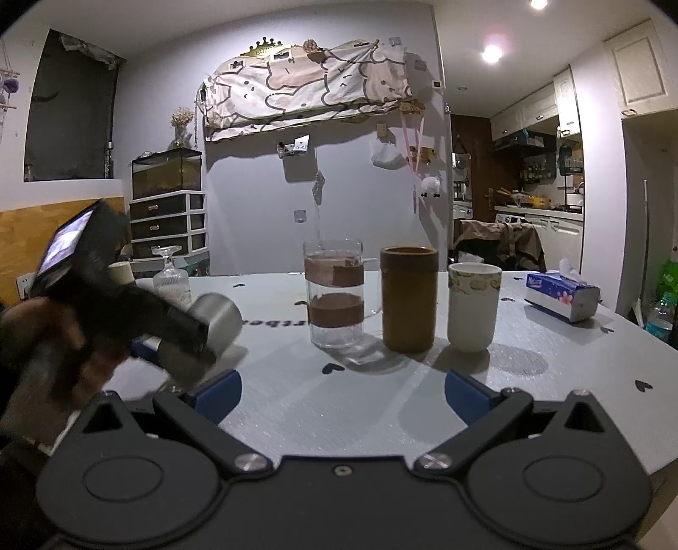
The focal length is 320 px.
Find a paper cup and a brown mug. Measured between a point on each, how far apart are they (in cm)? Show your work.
Paper cup: pixel (474, 283), depth ≈ 32.0 cm
Brown mug: pixel (408, 268), depth ≈ 34.4 cm
Gap across the image ≈ 7.1 cm
Depth gap = 34.4 − 32.0 = 2.4 cm
Distance = √(gap across the image² + depth gap²) = √(7.1² + 2.4²) = 7.5 cm
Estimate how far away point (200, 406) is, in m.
0.096
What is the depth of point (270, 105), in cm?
117.6
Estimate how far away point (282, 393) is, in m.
0.294
